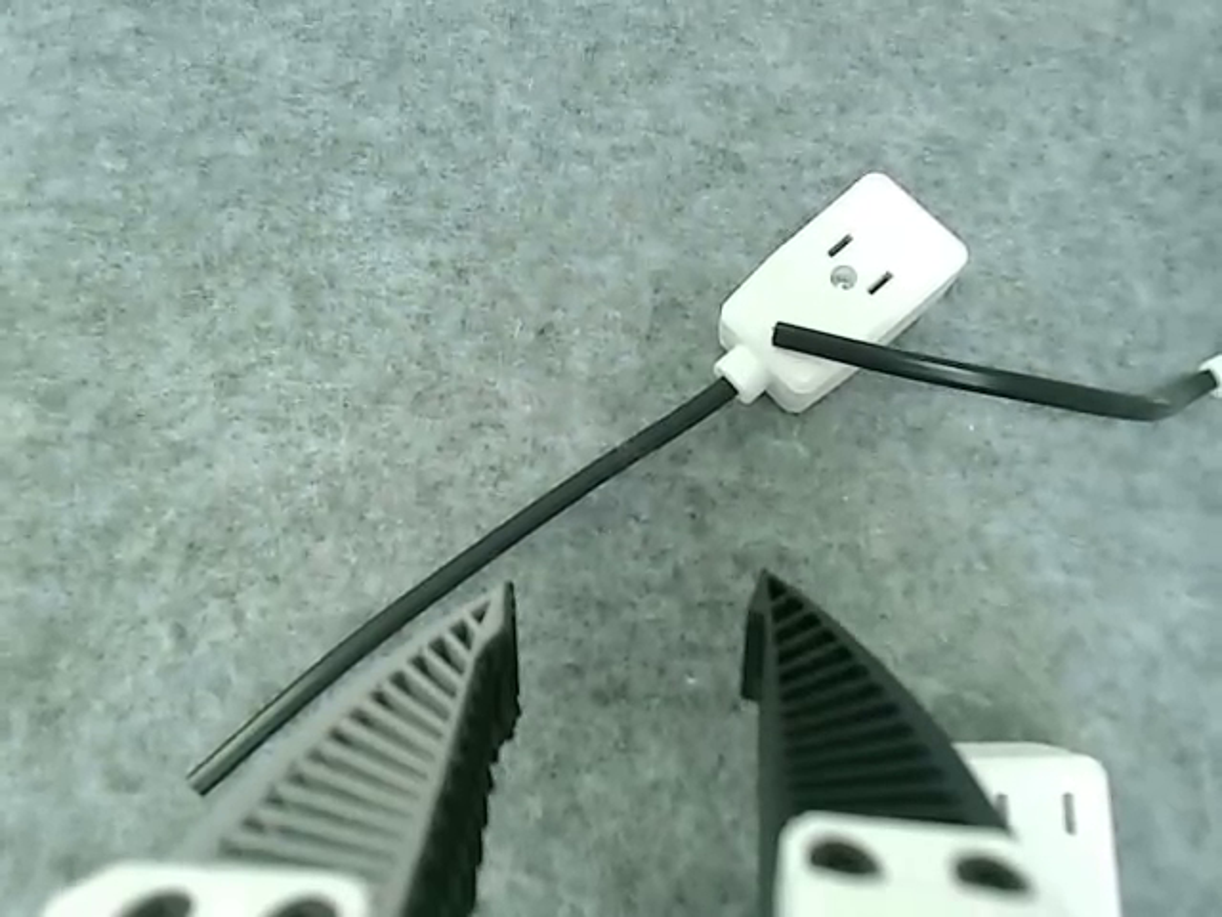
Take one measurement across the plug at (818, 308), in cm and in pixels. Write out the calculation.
True size ~ 5.6 cm
Opposite edges: (735, 385), (927, 210)
Size in the image = sqrt((927 - 735)**2 + (385 - 210)**2) = 260 px
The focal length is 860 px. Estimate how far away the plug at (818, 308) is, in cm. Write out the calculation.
Distance from the camera = focal length * true size / size in the image = 860 * 5.6 / 260 = 18.5 cm
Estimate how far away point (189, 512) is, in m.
0.178
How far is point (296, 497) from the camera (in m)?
0.181
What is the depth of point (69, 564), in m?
0.172
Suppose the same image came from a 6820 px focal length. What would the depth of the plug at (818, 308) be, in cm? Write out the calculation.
Distance from the camera = focal length * true size / size in the image = 6820 * 5.6 / 260 = 146.9 cm
